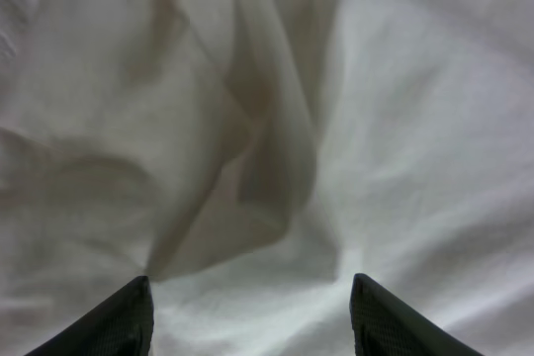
1. Is the white cloth @ (251, 148) on the gripper's line, within 2 centimeters? Return a boolean.
false
2. How far forward, along the gripper's axis, is the white cloth @ (251, 148) from the tips of the jaws? Round it.
2 centimeters
